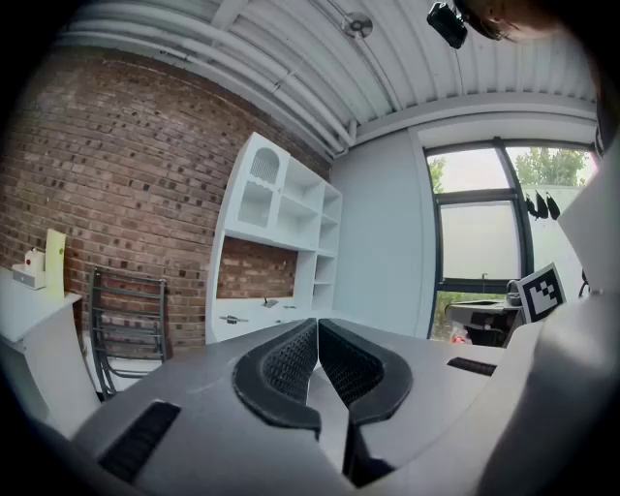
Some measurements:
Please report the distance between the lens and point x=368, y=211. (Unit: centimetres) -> 137 cm
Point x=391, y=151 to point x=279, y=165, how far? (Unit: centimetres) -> 126 cm
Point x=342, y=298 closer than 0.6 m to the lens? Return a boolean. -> False
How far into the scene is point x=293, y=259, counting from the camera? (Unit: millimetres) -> 1398 mm
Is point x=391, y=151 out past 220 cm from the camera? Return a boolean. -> False
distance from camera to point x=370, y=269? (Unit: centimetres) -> 124 cm
